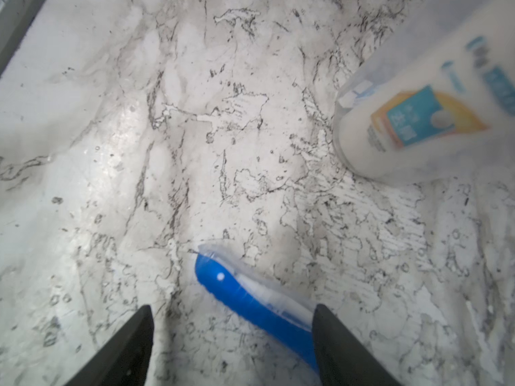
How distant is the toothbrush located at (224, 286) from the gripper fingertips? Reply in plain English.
It's 15 millimeters.
